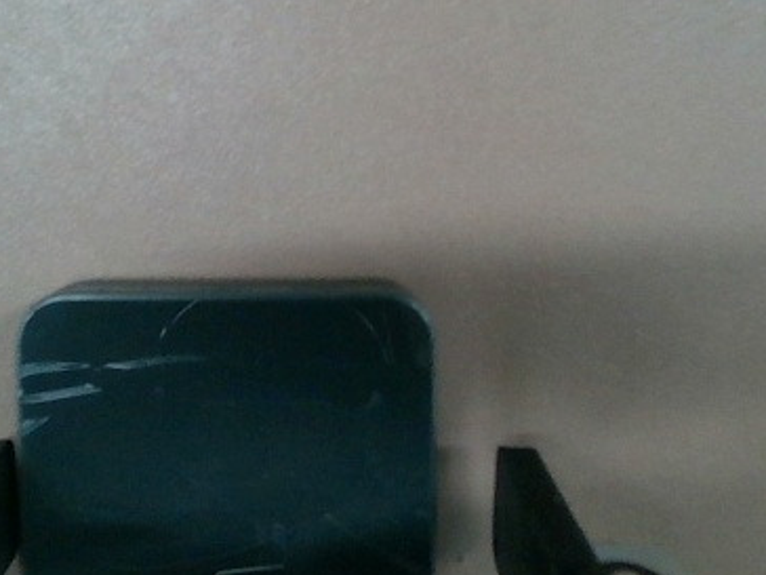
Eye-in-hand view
how far is the hand from the phone at the finger tips
[centimetres]
2.3
